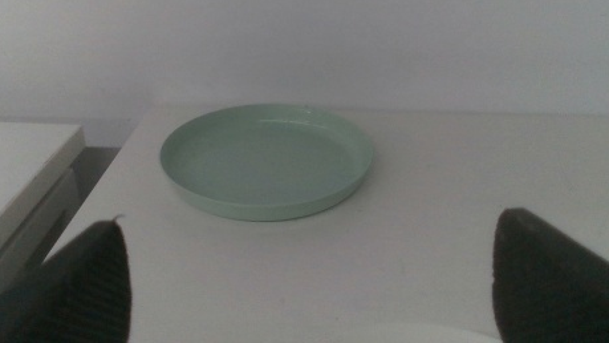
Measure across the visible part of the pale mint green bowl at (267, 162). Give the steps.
Physical span ≈ 18.3 cm
Edges: (161, 162), (370, 162)
Span in pixels = 370 - 161 = 209 px
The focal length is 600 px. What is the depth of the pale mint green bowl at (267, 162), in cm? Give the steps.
Distance from the camera = focal length * physical span / span in pixels = 600 * 18.3 / 209 = 52.5 cm
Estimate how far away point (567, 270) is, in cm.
9.0
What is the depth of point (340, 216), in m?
0.467
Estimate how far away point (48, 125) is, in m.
0.618
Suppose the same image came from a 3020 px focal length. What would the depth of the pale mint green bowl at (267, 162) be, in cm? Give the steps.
Distance from the camera = focal length * physical span / span in pixels = 3020 * 18.3 / 209 = 264.4 cm
